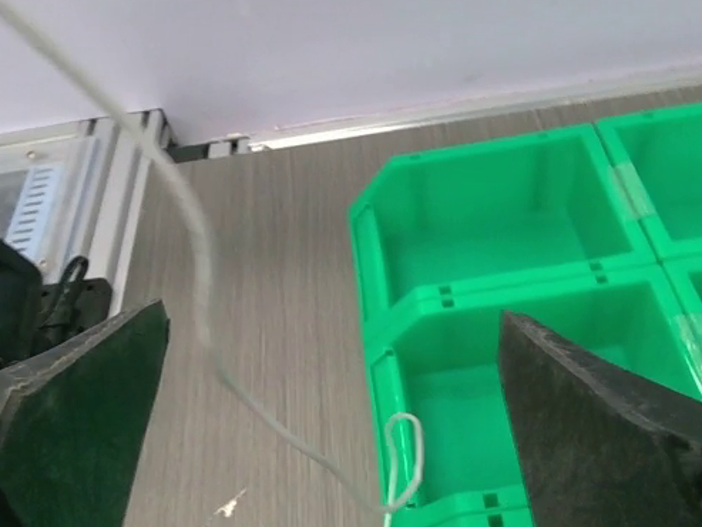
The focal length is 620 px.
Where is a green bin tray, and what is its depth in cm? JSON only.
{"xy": [473, 212], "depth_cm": 47.0}
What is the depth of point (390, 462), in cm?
35.5
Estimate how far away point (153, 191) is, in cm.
57.3
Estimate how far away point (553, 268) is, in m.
0.36
